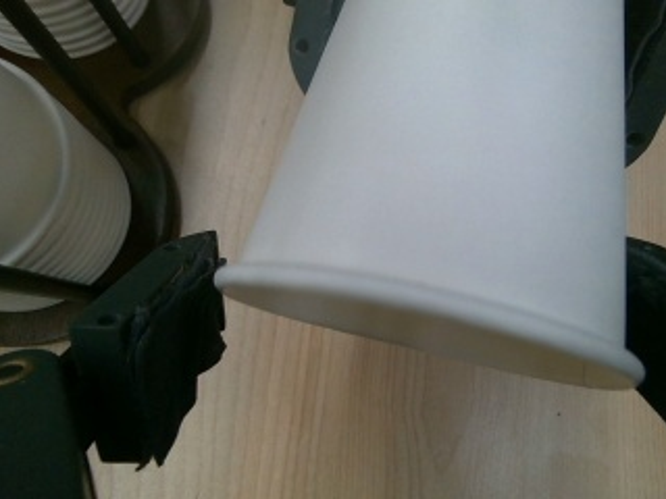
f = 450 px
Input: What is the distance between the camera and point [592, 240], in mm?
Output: That's 59 mm.
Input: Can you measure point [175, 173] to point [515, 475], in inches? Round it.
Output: About 8 in, straight-line.
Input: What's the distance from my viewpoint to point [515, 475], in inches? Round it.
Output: Looks like 7 in.
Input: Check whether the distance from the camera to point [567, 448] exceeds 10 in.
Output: nope
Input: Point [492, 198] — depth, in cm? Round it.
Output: 6 cm, roughly.
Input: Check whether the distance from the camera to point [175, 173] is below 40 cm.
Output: yep
